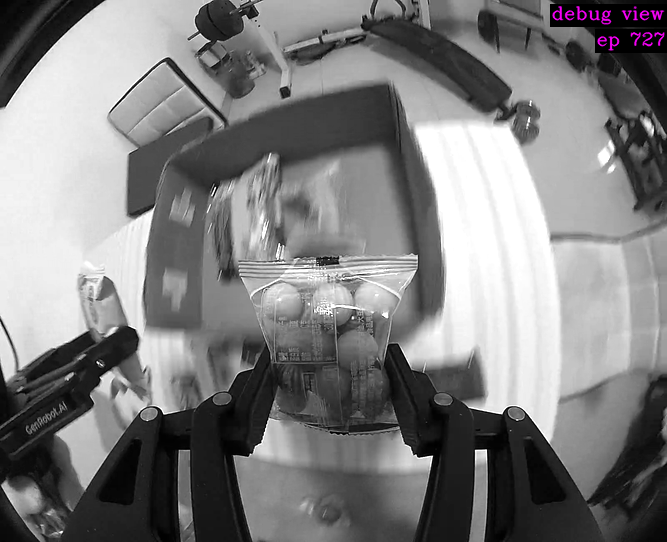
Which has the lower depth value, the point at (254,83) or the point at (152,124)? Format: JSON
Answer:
{"answer": "point at (152,124)"}
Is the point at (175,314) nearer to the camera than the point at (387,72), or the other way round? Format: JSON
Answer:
{"answer": "point at (175,314)"}
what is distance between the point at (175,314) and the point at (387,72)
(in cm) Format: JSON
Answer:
{"answer_cm": 164.5}
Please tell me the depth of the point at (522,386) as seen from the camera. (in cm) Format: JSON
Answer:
{"answer_cm": 24.6}
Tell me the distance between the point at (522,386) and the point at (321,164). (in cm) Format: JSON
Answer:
{"answer_cm": 41.2}
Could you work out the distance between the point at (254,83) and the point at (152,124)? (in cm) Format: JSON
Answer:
{"answer_cm": 112.8}
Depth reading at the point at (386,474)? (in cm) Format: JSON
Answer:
{"answer_cm": 27.9}
